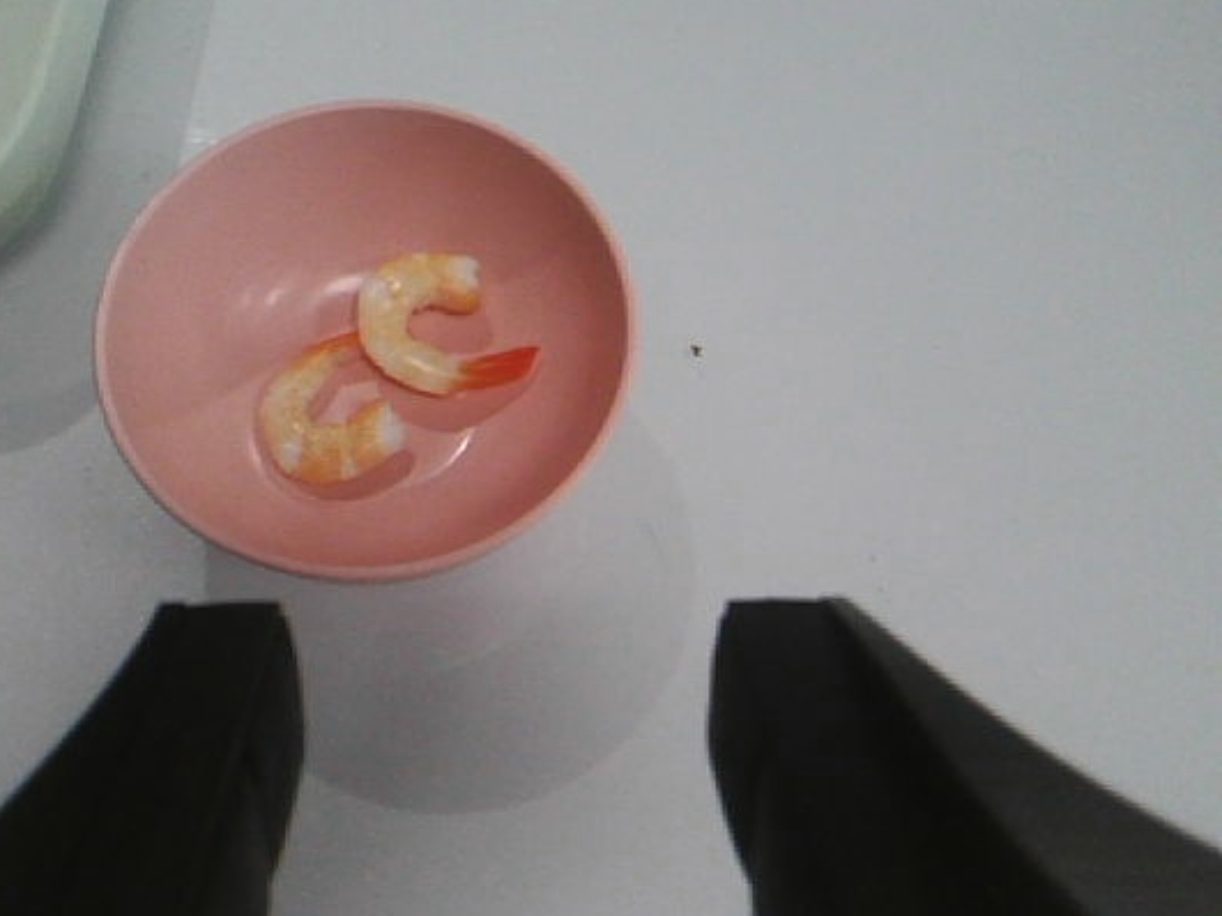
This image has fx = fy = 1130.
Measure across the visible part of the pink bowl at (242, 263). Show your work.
Physical size ≈ 13.3 cm
Edges: (95, 340), (631, 340)
Size in the image = 631 − 95 = 536 px
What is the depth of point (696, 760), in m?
0.29
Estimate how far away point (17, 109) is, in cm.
31.0
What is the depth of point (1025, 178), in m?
0.37
